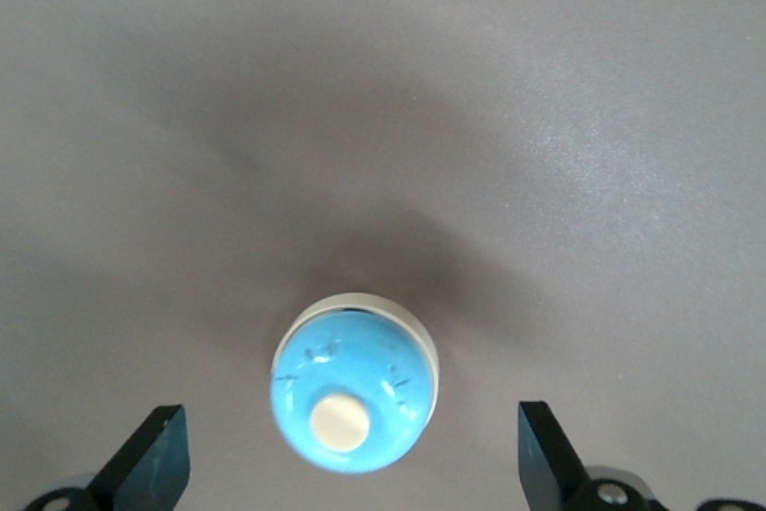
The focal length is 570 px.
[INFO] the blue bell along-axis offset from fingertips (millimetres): 21
